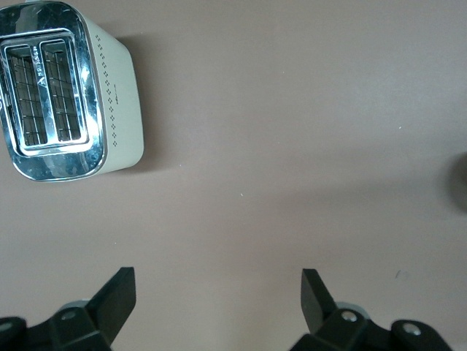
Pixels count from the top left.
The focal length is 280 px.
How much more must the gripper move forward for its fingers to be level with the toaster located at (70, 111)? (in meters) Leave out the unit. 0.287
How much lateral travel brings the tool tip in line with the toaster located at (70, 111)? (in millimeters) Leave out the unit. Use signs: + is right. -249
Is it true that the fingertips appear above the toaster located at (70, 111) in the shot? no
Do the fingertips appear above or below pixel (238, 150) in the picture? below
